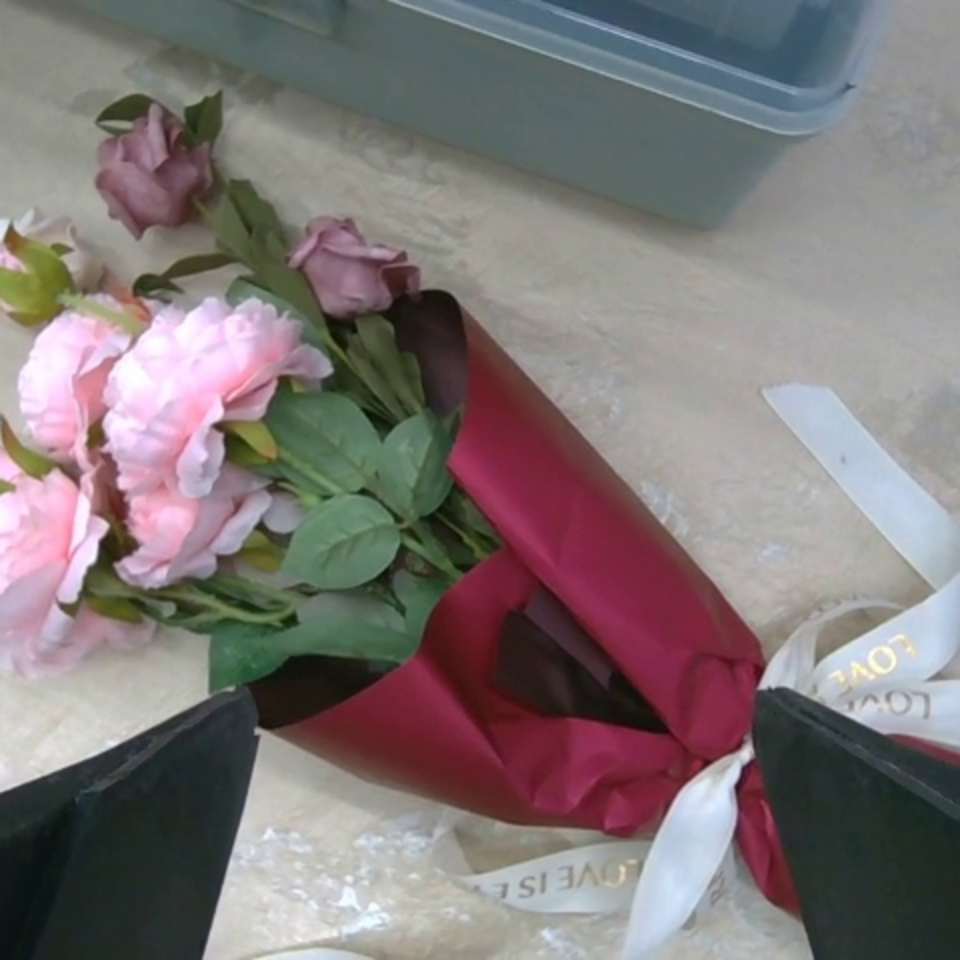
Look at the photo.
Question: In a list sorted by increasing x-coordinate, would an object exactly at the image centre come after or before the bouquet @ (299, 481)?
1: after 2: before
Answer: 1

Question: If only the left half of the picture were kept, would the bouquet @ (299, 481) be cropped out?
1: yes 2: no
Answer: 2

